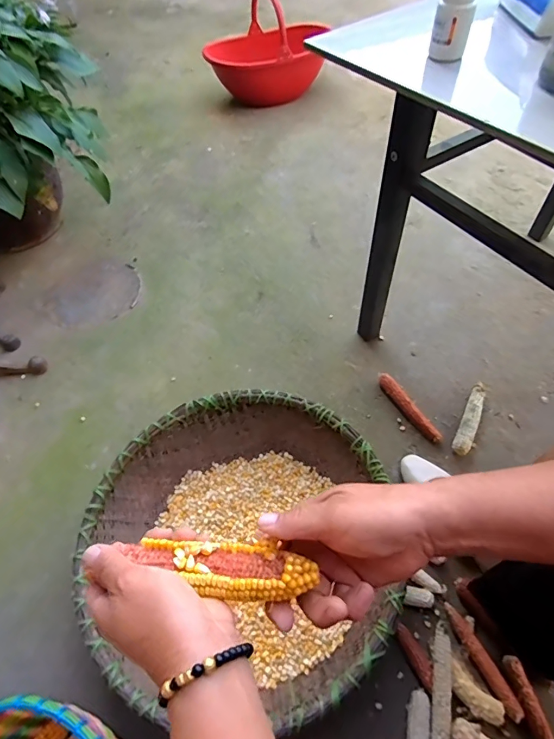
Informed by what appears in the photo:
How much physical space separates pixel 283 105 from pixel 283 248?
0.858 m

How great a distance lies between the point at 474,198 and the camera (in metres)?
1.325

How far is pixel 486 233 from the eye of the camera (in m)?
0.588

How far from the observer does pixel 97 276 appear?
1188 mm

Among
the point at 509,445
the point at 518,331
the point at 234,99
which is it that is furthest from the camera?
the point at 234,99

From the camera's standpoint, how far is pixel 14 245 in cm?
126.5

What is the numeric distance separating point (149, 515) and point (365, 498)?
1.992ft

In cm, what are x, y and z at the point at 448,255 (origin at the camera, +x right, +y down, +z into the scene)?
(46.6, -31.1, 114.2)

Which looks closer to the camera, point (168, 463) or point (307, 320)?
point (168, 463)

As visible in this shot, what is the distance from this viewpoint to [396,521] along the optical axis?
0.259m

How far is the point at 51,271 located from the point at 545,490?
1311 millimetres

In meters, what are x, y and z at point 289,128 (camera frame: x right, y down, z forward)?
(0.046, -0.913, 1.592)

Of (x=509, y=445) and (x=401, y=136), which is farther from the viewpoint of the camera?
(x=509, y=445)

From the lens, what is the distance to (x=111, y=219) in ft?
4.385

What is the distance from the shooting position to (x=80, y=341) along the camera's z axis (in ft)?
3.431

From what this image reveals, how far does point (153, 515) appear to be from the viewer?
773 mm

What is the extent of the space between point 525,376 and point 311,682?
0.747m

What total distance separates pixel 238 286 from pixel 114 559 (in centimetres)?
91.5

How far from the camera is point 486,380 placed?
3.059 feet

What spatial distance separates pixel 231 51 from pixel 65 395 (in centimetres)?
148.7

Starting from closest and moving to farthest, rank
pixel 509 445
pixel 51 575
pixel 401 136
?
pixel 401 136, pixel 51 575, pixel 509 445

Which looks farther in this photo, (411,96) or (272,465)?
(272,465)

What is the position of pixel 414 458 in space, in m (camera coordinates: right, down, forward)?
(0.267, 0.173, 0.815)
